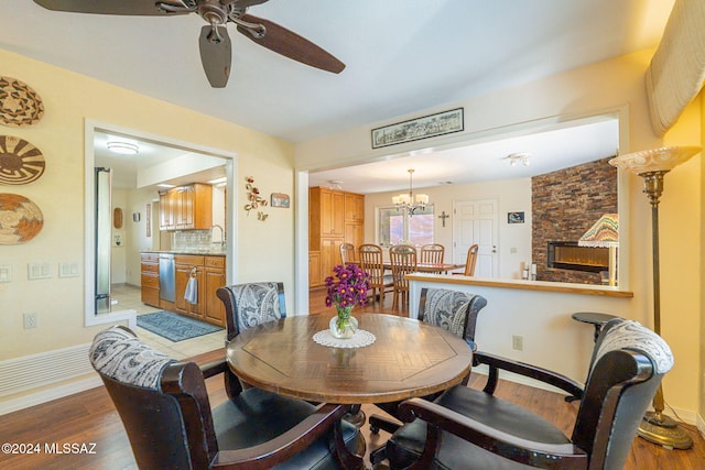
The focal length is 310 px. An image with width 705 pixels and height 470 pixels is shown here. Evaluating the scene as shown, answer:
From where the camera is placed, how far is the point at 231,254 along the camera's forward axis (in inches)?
130

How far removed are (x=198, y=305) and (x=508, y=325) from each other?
12.6 ft

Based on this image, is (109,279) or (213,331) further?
(213,331)

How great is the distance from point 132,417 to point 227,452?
27 cm

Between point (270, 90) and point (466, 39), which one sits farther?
point (270, 90)

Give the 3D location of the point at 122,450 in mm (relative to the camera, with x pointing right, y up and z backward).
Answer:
(-1278, -1201, -1697)

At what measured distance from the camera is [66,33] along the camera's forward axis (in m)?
1.85

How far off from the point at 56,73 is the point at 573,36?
11.6 ft

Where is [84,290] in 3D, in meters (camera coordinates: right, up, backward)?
(-2.06, -0.42, -2.35)

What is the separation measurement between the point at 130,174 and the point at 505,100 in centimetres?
630

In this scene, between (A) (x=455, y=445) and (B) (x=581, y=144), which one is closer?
(A) (x=455, y=445)

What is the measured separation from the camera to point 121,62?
7.06 feet

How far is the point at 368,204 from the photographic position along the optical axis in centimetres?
827

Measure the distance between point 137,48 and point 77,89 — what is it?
0.76 meters

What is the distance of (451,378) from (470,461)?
250mm

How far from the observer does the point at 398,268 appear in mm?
4555

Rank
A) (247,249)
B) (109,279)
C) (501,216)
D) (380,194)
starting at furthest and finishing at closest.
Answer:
(380,194)
(501,216)
(247,249)
(109,279)

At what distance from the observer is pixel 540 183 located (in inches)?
230

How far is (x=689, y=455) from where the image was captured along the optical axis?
166 centimetres

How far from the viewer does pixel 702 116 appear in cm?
186

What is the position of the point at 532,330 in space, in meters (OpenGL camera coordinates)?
(1.45, -0.77, -2.45)

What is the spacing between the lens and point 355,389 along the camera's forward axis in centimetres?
103

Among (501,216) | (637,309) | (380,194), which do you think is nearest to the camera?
(637,309)
